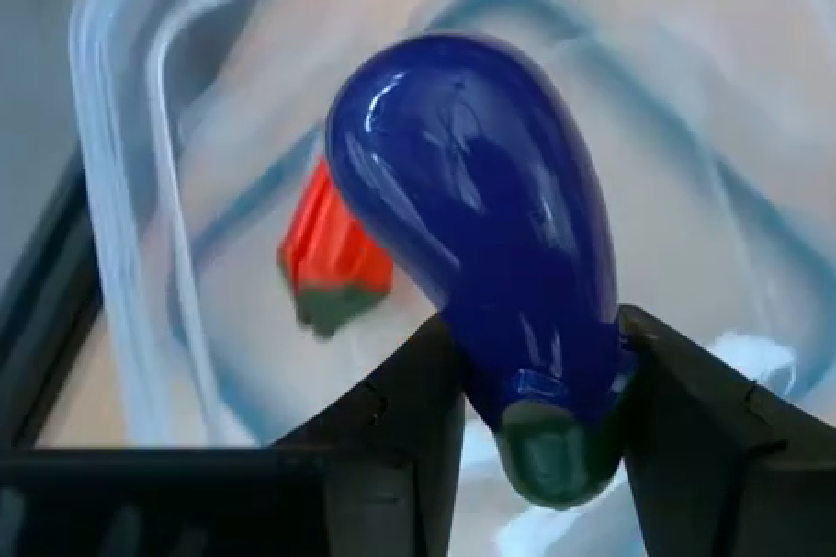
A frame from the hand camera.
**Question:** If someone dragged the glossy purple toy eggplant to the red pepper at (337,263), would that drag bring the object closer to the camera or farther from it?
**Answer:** Farther

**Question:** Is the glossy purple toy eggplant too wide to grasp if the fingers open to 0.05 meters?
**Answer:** No

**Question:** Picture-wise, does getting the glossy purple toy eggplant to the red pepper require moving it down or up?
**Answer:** Down

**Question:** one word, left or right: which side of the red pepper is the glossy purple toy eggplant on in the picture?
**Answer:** Right

